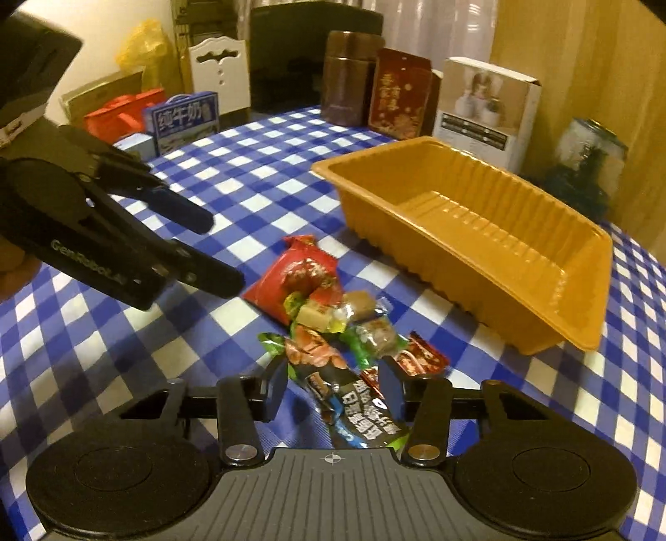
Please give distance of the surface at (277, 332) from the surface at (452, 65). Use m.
~0.441 m
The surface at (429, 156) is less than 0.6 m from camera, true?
Yep
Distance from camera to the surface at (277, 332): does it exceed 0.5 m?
Nope
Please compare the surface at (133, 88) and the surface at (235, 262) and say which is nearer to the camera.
The surface at (235, 262), by the look of it.
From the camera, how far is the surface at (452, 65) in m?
0.348 m.
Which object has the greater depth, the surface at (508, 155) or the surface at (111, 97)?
That's the surface at (111, 97).
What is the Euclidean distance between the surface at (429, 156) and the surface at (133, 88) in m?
My estimate is 1.572 m.
